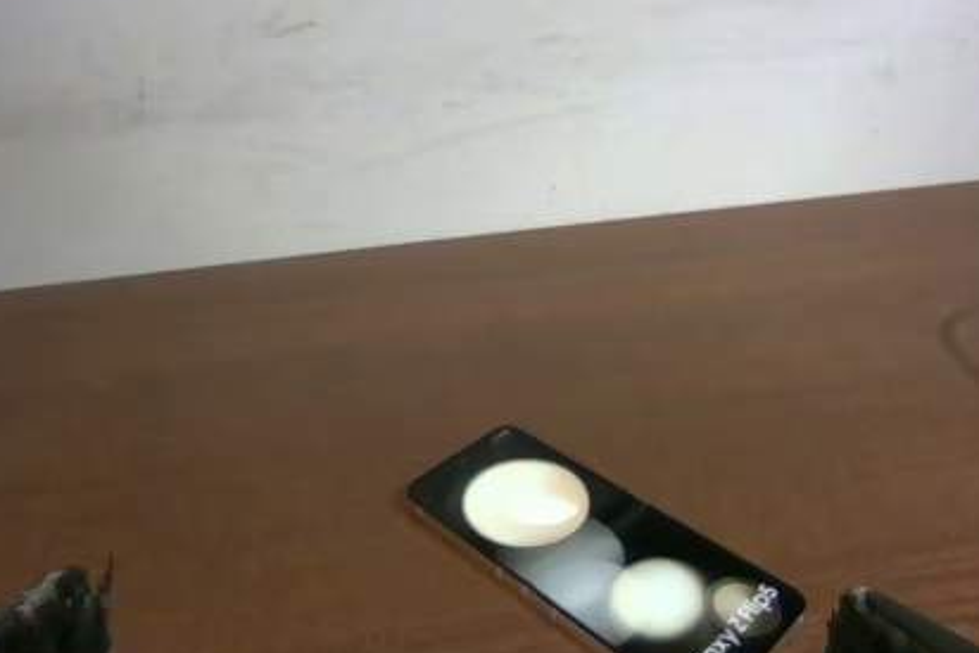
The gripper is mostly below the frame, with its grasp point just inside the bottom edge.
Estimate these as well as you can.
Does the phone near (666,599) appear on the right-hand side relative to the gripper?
Yes.

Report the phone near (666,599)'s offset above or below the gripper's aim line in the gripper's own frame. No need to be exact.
0.14 meters down.

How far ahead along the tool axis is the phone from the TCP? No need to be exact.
0.16 meters.

